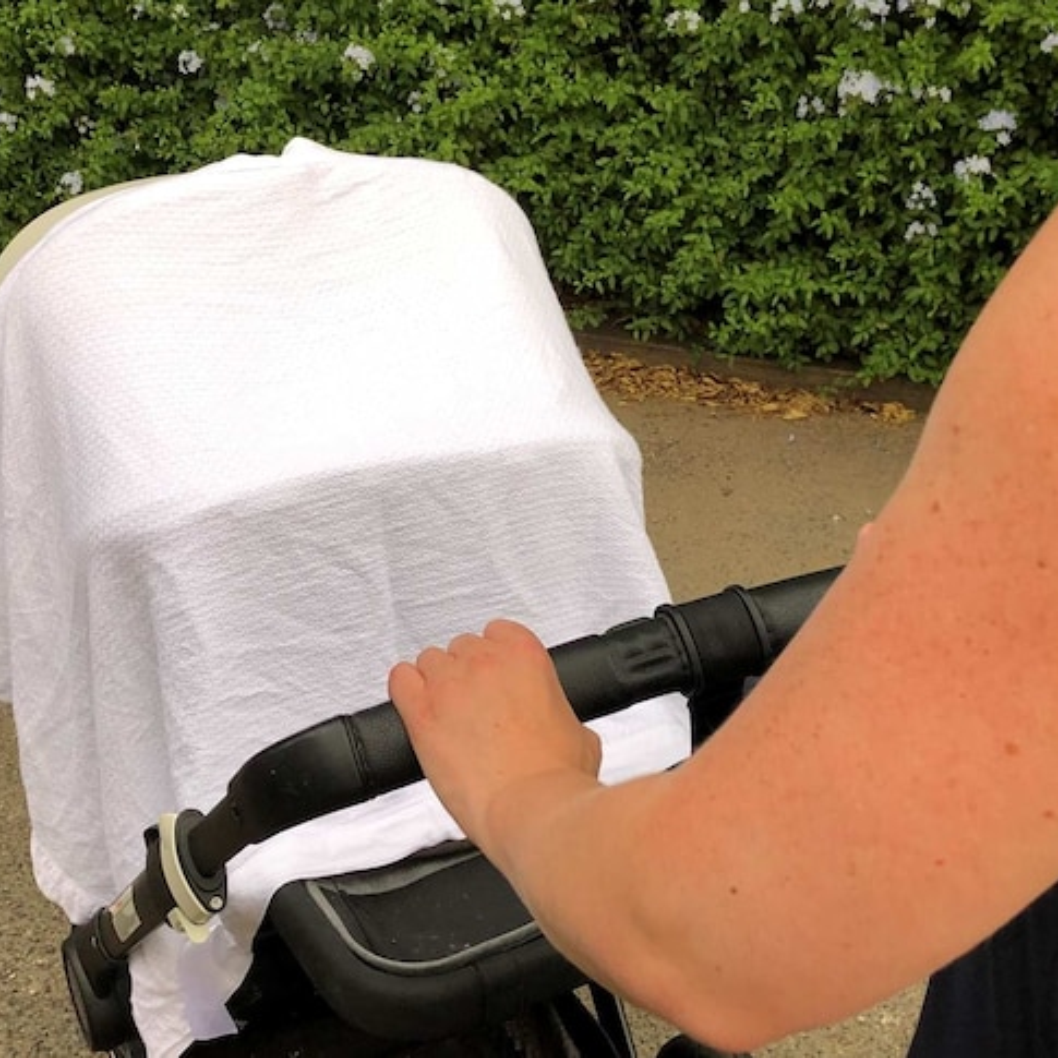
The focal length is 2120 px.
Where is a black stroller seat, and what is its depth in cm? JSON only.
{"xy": [422, 945], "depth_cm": 125.8}
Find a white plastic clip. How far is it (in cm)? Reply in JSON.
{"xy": [179, 886], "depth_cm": 120.4}
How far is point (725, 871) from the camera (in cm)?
75.5
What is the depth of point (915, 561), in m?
0.736
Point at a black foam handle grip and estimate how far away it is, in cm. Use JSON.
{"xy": [579, 670], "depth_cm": 111.8}
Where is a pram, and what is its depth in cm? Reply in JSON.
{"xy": [284, 555], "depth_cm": 132.5}
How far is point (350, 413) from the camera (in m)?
1.368
